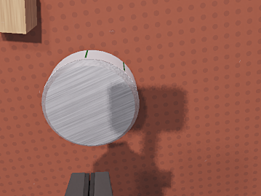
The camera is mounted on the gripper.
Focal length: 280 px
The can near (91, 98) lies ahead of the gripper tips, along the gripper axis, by 9.9cm.
